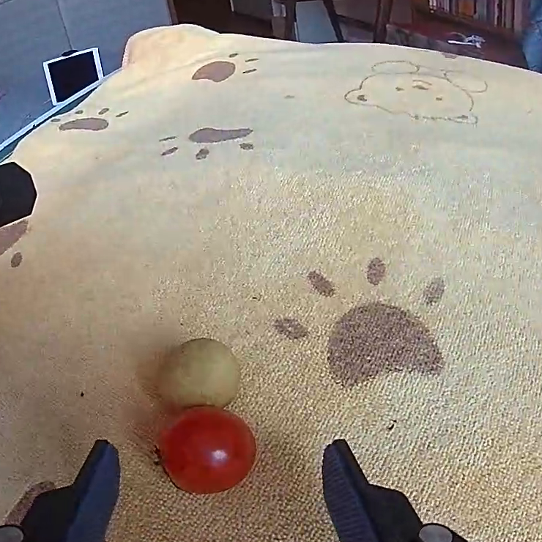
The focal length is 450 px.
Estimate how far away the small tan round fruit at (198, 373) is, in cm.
15.2
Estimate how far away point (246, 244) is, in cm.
20.3
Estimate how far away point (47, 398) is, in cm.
17.5
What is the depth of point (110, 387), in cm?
17.2
